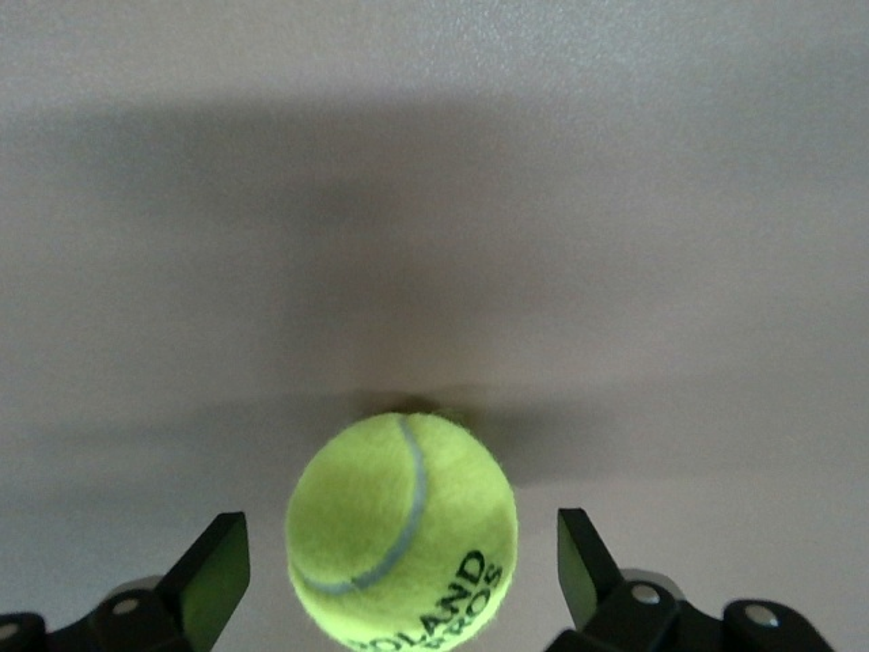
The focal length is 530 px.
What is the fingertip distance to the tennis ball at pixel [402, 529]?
1.6 in

